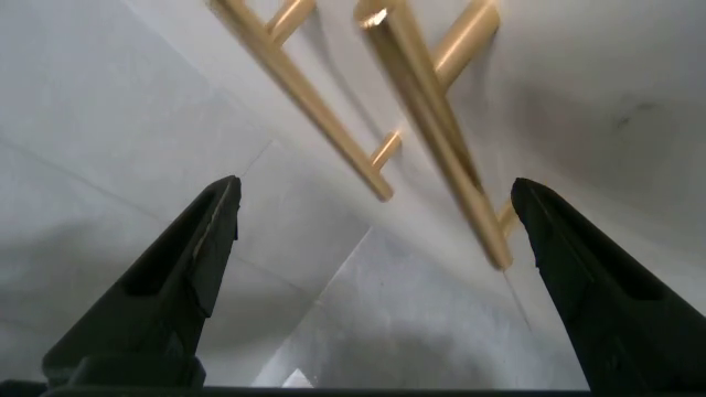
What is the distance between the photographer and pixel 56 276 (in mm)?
572

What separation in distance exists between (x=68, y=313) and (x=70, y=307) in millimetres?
13

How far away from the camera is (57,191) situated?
21.03 inches

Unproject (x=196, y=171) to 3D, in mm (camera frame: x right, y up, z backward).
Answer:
(-272, 46, -640)

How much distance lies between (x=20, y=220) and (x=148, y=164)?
183mm

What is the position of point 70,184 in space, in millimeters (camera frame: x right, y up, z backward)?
(-420, 19, -540)

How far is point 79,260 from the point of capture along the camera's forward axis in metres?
0.584

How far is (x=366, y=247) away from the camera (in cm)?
87.2

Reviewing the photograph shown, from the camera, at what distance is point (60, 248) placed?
22.11 inches

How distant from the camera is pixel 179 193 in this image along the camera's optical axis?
2.097ft

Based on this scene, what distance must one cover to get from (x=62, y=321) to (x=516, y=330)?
78.1cm

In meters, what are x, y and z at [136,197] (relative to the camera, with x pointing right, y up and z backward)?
(-0.357, -0.001, -0.601)

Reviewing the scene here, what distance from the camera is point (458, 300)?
71.7 centimetres

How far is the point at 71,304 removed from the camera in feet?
1.978

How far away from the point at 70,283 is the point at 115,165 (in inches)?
8.34

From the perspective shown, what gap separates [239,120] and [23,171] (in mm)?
313

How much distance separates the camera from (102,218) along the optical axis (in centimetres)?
58.2
